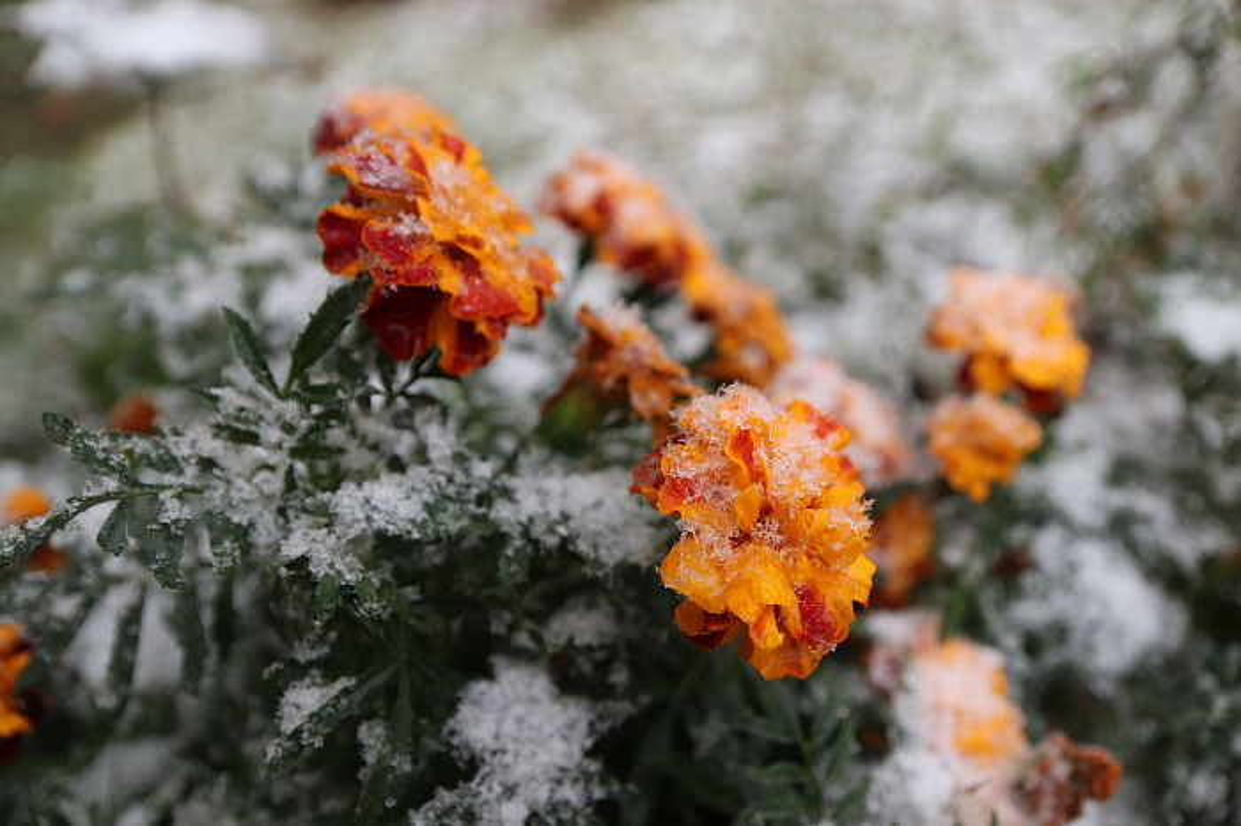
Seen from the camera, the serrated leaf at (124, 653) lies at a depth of 0.150 meters.
